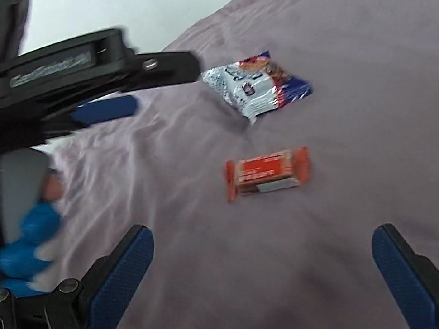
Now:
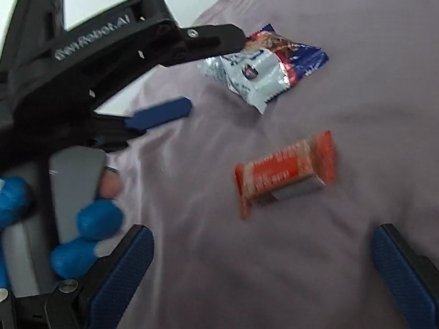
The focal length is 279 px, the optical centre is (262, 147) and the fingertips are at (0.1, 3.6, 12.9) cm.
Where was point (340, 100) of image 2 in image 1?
[317, 126]
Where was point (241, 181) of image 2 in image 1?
[231, 173]
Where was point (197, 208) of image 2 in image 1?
[188, 190]
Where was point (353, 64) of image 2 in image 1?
[334, 100]
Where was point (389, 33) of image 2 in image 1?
[366, 82]
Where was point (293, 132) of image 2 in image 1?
[275, 144]
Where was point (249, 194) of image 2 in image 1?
[239, 183]
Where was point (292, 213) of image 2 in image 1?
[272, 202]
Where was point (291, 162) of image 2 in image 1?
[276, 164]
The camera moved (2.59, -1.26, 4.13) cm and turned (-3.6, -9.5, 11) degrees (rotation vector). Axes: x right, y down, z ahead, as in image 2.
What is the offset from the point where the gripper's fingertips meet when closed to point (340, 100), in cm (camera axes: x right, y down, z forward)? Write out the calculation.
In image 1: (317, 126)
Lens distortion: small
With the camera's turn undone = (317, 126) rotated by (3.6, 9.5, -11) degrees = (360, 92)
Shift in x = 360 - 340 = 20 px
Pixels from centre = 360 - 262 = 98 px
Depth = (focal length * move right - pixels from centre * move ahead) / shift = (279 * 2.59 - 98 * 4.13) / 20 = (722.61 - 404.74) / 20 = 317.87 / 20 = 15.9 cm
Right of the camera: about 4.6 cm
Down from the camera: about -2.8 cm
From the fingertips = (right, down, depth) - fingertips = (4.6, -2.8, 15.9) - (0.1, 3.6, 12.9) = (4.5, -6.4, 3.0) cm
Would closing now pinch that exact spot? no
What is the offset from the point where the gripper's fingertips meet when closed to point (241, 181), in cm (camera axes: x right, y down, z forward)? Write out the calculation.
In image 1: (231, 173)
Lens distortion: small
With the camera's turn undone = (231, 173) rotated by (3.6, 9.5, -11) degrees = (281, 156)
Shift in x = 281 - 241 = 40 px
Pixels from centre = 281 - 262 = 19 px
Depth = (focal length * move right - pixels from centre * move ahead) / shift = (279 * 2.59 - 19 * 4.13) / 40 = (722.61 - 78.47) / 40 = 644.14 / 40 = 16.1 cm
Right of the camera = (x - centre x) * depth / focal length = (241 - 262) * 16.1 / 279 = -1.2 cm
Down from the camera = (y - centre y) * depth / focal length = (181 - 147) * 16.1 / 279 = 2.0 cm
From the fingertips = (right, down, depth) - fingertips = (-1.2, 2.0, 16.1) - (0.1, 3.6, 12.9) = (-1.3, -1.6, 3.2) cm
Would closing now pinch that exact spot? no
